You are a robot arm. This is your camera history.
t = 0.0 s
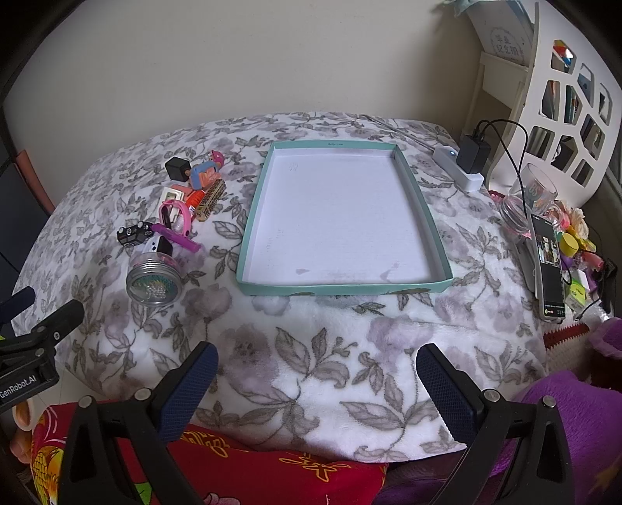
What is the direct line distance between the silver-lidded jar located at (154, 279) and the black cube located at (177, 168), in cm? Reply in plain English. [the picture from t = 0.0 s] About 25.4cm.
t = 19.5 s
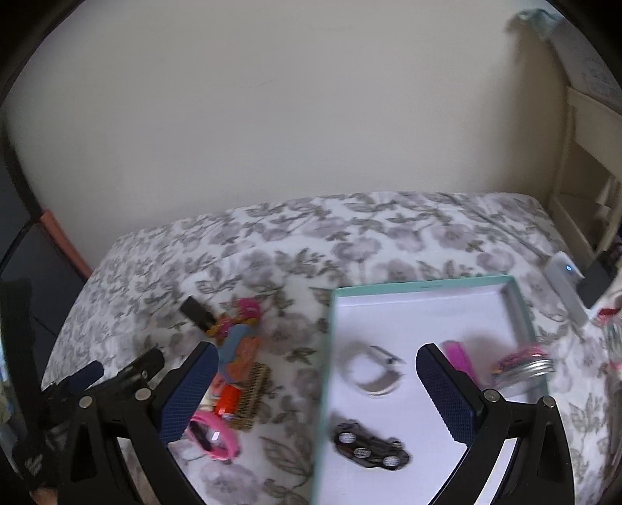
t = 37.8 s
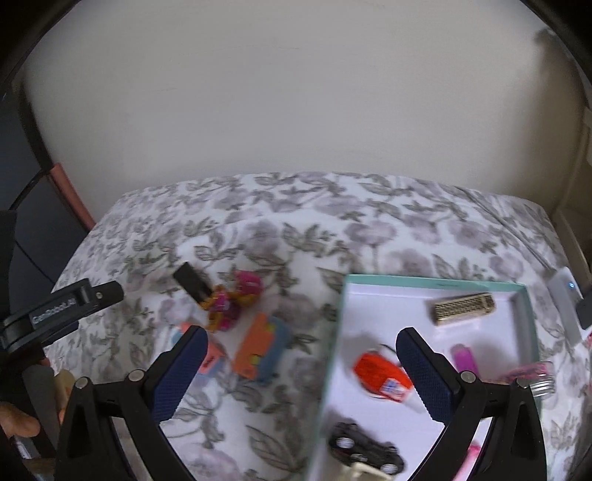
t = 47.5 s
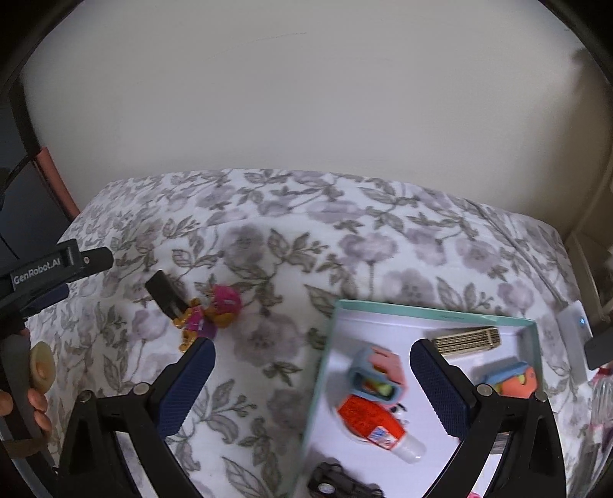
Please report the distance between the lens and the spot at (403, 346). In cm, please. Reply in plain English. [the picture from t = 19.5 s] Close to 23.4cm.
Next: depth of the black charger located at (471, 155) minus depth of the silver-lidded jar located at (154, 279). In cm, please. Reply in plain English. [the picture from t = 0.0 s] Looks like 9.5cm.
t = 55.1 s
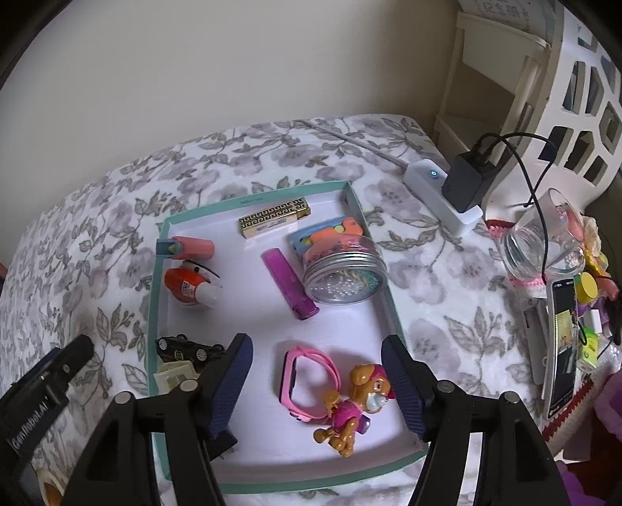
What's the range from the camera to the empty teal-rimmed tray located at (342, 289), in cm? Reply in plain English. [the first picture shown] It's about 23.5cm away.
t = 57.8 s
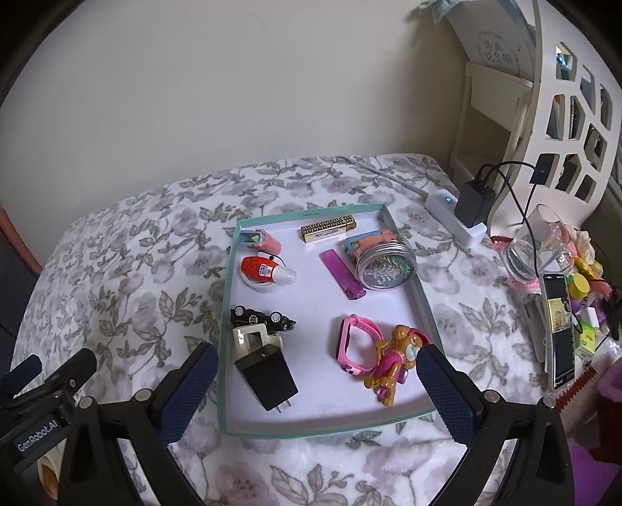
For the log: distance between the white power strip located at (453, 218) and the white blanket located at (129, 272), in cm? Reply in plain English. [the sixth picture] Just about 57.1cm.
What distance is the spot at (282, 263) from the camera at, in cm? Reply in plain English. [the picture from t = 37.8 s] It's about 29.1cm away.
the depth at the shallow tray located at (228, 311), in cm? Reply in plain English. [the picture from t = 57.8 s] Roughly 26.5cm from the viewpoint.
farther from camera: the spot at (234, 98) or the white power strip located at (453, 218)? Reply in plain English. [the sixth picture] The spot at (234, 98) is further.
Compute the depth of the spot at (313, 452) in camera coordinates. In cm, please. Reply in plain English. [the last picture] It's 18.5cm away.
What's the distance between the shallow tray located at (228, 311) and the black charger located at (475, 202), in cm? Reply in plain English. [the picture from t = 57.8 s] The distance is about 35.8cm.
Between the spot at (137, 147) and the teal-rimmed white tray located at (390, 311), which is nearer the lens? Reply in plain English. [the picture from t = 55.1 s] The teal-rimmed white tray located at (390, 311) is nearer.
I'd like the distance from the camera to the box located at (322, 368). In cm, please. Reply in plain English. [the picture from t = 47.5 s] Roughly 17.2cm from the viewpoint.
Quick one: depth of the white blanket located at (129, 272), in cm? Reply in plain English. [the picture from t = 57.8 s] I'd say 34.7cm.
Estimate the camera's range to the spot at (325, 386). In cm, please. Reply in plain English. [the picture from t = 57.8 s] 22.6cm or so.
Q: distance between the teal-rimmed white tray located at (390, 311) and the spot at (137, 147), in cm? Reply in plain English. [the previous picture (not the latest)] Estimated: 57.3cm.
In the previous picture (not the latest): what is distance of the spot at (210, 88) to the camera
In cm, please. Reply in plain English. 35.6cm.
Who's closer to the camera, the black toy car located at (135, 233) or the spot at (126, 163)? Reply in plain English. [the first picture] The black toy car located at (135, 233) sits closer.
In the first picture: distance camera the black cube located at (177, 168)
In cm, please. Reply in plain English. 35.3cm.
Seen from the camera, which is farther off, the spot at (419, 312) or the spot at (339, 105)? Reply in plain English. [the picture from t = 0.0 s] The spot at (339, 105) is further.
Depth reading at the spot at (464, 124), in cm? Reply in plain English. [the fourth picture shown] 25.3cm or so.
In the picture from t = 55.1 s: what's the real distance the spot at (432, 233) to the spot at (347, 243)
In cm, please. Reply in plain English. Around 14.7cm, point to point.
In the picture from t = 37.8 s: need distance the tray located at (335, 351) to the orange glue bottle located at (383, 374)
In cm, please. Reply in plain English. About 4.8cm, straight-line.
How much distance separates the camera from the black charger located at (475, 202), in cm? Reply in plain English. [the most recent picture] Close to 27.2cm.
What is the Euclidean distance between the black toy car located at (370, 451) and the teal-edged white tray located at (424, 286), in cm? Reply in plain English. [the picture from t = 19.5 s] About 18.1cm.
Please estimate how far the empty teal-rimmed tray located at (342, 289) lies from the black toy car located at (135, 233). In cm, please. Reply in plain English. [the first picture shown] Around 31.3cm.
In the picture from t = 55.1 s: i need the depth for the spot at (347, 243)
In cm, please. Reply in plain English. Roughly 18.3cm from the viewpoint.
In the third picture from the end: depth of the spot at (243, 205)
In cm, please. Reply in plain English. Roughly 34.7cm.
